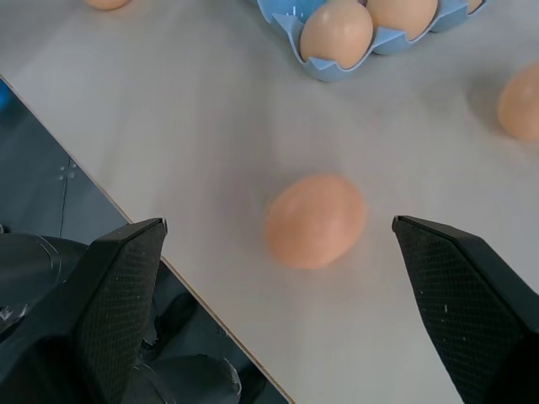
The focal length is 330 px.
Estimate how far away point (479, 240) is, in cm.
7.6
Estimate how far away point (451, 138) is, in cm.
19.8
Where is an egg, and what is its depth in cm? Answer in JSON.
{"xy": [317, 219], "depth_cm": 15.7}
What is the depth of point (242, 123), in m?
0.23
